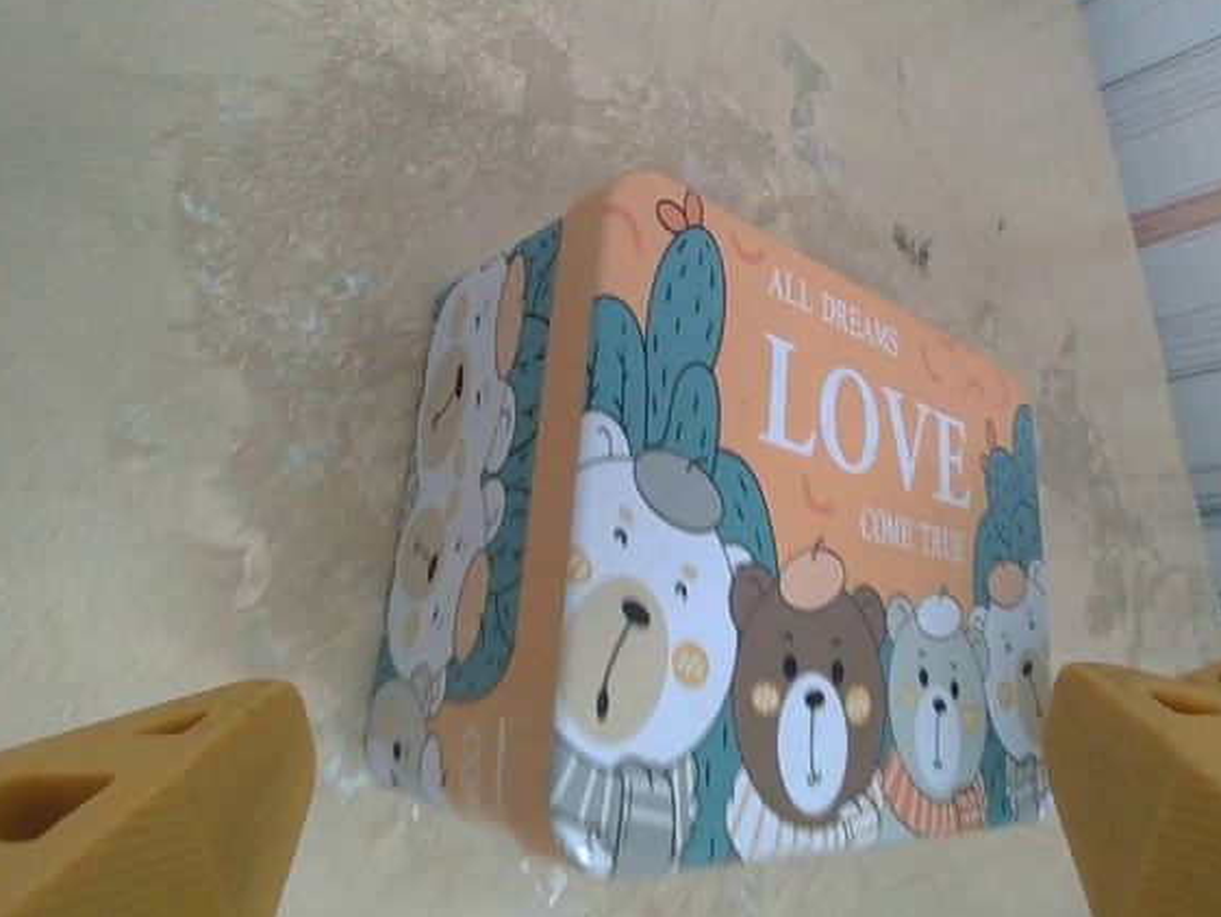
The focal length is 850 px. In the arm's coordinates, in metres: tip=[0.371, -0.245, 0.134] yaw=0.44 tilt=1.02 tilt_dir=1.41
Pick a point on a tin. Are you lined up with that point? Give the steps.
Tin: at (715, 559)
Spot straight below the gripper: (291, 690)
Offset right in the image ≈ 0.050 m
Offset up in the image ≈ 0.025 m
Image right, in the arm's axes = (cos(yaw), sin(yaw)) = (cos(0.44), sin(0.44)) = (0.905, 0.426)
Image up, in the arm's axes = (-sin(yaw), cos(yaw)) = (-0.426, 0.905)
Move = offset right × image right + offset up × image up = 0.050 × (0.905, 0.426) + 0.025 × (-0.426, 0.905) = (0.035, 0.044) m
Target = tip + move = (0.371, -0.245) + (0.035, 0.044) = (0.406, -0.201) m
Length of the move = √(0.035² + 0.044²) = 0.056 m
Lined up (within 0.02 m)? 0.056 ≥ 0.02, so no
